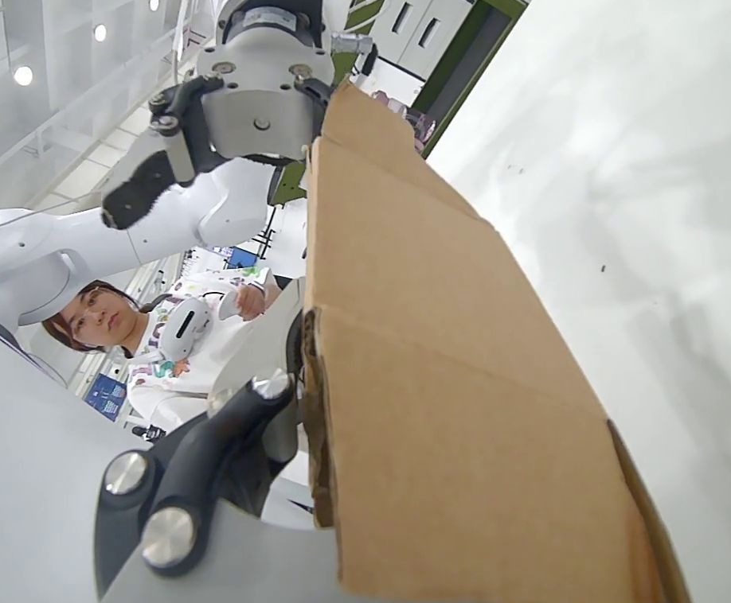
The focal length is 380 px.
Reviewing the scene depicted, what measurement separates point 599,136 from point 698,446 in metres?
0.217

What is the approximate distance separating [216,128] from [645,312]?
0.838 ft

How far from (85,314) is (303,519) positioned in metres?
0.656

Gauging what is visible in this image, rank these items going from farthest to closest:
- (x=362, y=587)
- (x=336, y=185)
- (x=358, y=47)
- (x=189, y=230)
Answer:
(x=189, y=230), (x=358, y=47), (x=336, y=185), (x=362, y=587)

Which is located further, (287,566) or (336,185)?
(336,185)

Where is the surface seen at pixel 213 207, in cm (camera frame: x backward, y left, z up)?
(-48.3, 20.2, 12.8)

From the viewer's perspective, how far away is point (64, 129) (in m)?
3.937

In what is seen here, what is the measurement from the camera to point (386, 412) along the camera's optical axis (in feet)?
0.213

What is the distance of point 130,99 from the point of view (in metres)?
4.628

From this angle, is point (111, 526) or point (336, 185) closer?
point (111, 526)

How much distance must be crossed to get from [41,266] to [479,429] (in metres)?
0.543

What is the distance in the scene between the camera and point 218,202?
48.0 cm

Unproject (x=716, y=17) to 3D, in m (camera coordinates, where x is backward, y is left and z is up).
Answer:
(-0.207, -0.216, 0.172)

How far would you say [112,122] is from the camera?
14.849 ft

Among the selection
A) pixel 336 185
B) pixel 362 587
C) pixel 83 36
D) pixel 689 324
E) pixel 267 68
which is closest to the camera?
pixel 362 587

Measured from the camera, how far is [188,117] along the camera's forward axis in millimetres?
164

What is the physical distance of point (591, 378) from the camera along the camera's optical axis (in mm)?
240

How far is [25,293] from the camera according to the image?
41.4cm

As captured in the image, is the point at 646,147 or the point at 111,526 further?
the point at 646,147

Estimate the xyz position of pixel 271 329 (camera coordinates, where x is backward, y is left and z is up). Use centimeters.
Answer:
(-10.1, 2.5, -0.7)

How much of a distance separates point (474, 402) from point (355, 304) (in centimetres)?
3.0

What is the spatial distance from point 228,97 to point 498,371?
0.545 feet

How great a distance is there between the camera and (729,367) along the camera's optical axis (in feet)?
0.572
